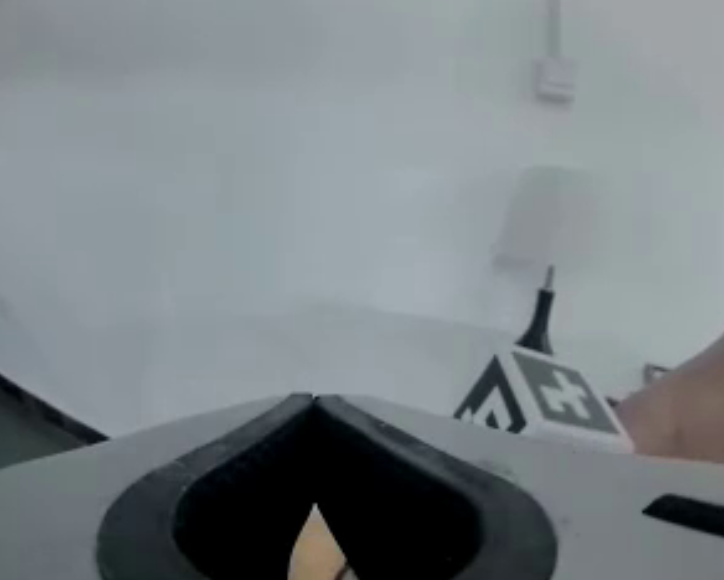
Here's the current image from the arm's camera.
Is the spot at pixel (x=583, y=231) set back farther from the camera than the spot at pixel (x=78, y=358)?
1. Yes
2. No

2.

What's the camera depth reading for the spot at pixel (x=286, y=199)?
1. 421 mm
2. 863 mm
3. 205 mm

2.

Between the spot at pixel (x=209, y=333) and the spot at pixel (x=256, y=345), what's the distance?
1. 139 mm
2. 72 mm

1.

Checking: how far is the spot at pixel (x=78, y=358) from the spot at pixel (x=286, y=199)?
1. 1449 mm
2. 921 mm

2.

